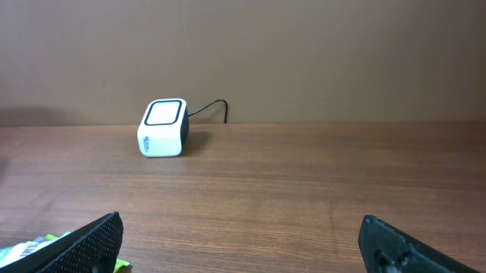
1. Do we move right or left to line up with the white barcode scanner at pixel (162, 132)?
Left
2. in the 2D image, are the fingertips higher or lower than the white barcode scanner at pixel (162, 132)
Lower
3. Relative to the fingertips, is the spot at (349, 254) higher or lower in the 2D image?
Lower
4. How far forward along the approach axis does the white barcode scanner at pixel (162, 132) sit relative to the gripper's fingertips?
Approx. 37.1 centimetres
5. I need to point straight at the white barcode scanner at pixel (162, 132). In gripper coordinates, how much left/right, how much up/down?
Left by 15.6 centimetres and down by 12.4 centimetres
